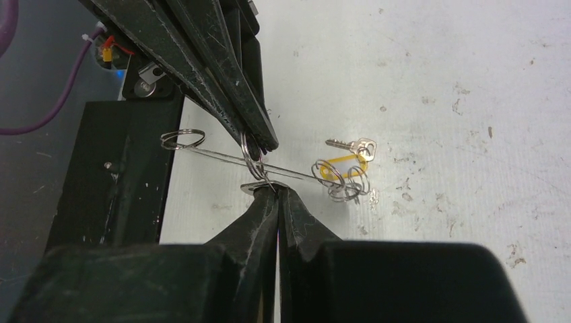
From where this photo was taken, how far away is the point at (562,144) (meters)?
0.287 m.

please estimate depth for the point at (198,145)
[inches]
13.5 in.

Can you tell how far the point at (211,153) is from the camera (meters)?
0.338 m.

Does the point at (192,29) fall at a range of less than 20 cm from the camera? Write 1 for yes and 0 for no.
1

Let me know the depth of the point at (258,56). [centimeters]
16.5 cm.

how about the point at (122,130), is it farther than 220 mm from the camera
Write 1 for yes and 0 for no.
1

